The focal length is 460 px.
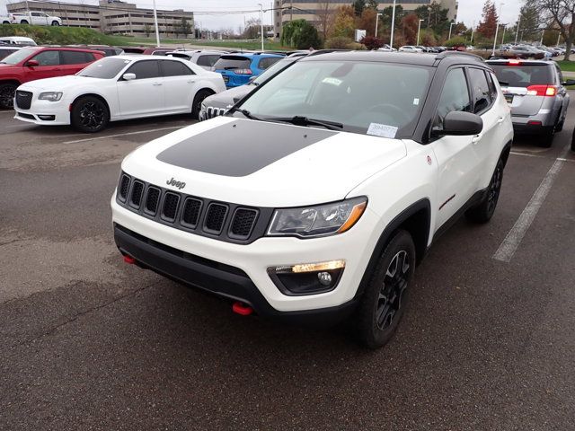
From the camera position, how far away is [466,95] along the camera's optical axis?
4.01 m

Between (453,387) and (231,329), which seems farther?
(231,329)

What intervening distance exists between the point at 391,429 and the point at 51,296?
2641mm

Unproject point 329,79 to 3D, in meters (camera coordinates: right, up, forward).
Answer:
(0.33, 1.09, 3.68)

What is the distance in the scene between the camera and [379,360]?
2.87 m

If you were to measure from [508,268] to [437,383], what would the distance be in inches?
75.6

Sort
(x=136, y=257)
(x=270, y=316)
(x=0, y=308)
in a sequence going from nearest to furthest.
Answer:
(x=270, y=316)
(x=136, y=257)
(x=0, y=308)

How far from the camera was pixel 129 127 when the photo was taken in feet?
36.6

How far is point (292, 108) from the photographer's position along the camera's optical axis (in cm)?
361

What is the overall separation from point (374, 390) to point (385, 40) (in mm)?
82477

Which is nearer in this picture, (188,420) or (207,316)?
(188,420)

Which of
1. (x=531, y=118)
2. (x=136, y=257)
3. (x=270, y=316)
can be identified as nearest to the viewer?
(x=270, y=316)

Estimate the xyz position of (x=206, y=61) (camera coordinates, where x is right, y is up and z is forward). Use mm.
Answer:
(-2916, 5527, 16500)

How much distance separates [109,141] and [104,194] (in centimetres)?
388

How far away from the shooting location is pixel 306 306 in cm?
236

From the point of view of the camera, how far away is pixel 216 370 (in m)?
2.75

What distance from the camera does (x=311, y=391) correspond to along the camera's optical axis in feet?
8.57

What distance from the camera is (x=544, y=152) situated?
913cm

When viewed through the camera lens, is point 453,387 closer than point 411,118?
Yes

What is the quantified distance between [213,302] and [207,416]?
1124 mm

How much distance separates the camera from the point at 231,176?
8.19ft

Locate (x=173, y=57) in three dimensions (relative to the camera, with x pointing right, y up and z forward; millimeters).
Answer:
(-2843, 3945, 11508)

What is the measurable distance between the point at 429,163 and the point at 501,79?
7442 millimetres
